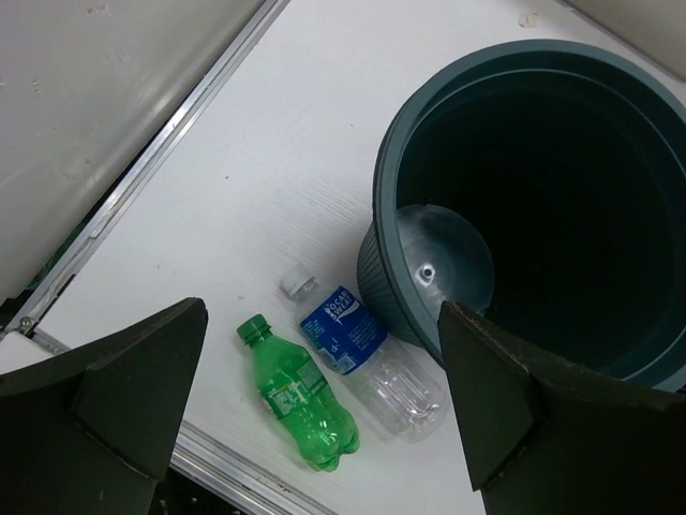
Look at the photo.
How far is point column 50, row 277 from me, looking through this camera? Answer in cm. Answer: 43.3 centimeters.
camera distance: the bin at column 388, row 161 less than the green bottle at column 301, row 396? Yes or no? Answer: yes
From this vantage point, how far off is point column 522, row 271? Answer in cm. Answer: 43.9 centimeters.
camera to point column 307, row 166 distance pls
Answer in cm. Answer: It's 48.6 centimeters away.
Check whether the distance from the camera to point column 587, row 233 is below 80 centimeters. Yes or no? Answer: yes
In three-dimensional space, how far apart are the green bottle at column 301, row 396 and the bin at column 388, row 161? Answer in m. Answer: roughly 0.244 meters
